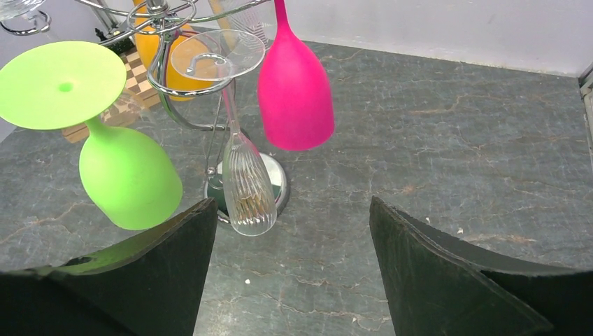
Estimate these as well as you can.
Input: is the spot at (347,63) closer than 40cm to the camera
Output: No.
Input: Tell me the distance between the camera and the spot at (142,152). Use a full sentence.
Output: The camera depth at the spot at (142,152) is 26.4cm.
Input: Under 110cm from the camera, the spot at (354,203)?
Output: Yes.
